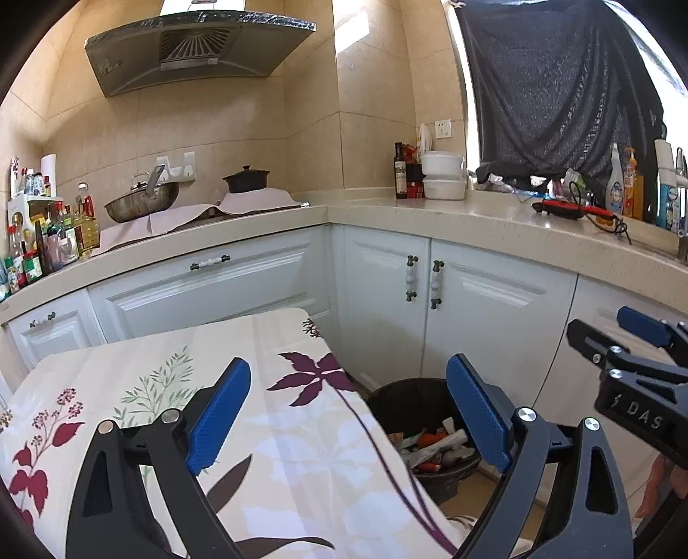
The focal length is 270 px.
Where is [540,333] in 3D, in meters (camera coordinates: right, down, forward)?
(0.374, 0.087, 0.406)

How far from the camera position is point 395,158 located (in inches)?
36.88

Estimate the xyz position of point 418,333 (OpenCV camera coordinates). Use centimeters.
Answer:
(19.0, 12.1, 69.0)

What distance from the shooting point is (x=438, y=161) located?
865 millimetres

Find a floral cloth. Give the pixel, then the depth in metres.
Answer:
(172, 379), 0.319 metres

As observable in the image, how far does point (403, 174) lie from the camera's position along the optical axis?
37.38 inches

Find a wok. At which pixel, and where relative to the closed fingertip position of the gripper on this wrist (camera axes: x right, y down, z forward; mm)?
(142, 202), offset (-655, -310, 489)

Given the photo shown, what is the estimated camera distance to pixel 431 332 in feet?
2.12

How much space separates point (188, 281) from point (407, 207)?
60.3 cm

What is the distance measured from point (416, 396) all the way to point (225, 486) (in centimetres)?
47.0

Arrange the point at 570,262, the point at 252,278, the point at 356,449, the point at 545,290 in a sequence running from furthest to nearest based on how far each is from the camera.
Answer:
the point at 252,278
the point at 545,290
the point at 570,262
the point at 356,449

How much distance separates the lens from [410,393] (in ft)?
1.81

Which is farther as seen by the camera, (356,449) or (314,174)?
(314,174)

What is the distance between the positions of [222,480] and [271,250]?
669 millimetres

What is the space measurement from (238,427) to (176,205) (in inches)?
43.77

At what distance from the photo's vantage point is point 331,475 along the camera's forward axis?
196 mm

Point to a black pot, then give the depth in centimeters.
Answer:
(246,179), 88.7 centimeters

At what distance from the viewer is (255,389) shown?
12.21 inches

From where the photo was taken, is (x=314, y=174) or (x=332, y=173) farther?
(x=314, y=174)

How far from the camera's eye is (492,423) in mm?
71
